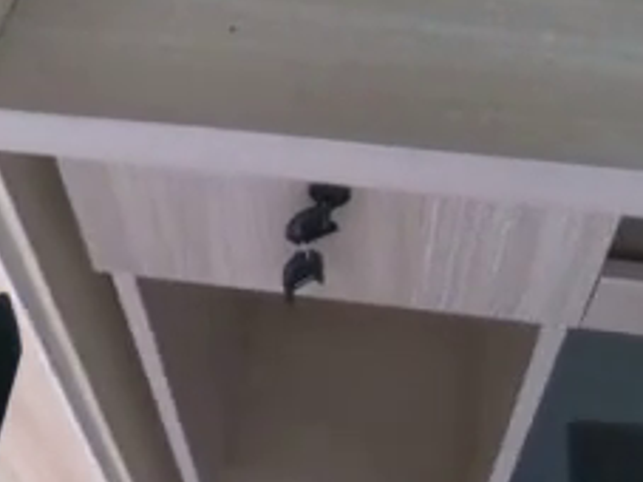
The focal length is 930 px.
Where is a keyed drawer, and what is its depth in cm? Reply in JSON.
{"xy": [431, 253], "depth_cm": 48.8}
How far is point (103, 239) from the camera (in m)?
0.528
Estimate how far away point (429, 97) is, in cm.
42.6
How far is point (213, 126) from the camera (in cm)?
42.2
